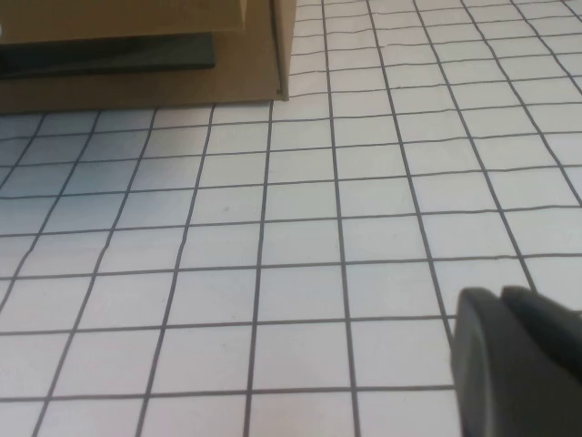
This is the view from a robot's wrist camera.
Question: What is the distance between the camera and the box near [137, 55] in inches? Round it.
Answer: around 17 inches

Question: Please tell me the depth of the spot at pixel [229, 244] as seen from the camera. Give it in inches. Round it.
Answer: around 13 inches

Question: Give an estimate of the distance between the spot at pixel [152, 251] and the box near [137, 55]. Give it in inches. Round it.
Answer: around 7 inches

Question: Quick check: how far is the spot at pixel [293, 351] from the spot at pixel [229, 244] in inches? Round it.
Answer: around 4 inches

Question: Depth to the spot at pixel [506, 118], please. Give it in inches. Round it.
Answer: around 17 inches

Question: Tell me the distance between the camera and the spot at pixel [152, 251]. Give it in inches. Round it.
Answer: around 13 inches

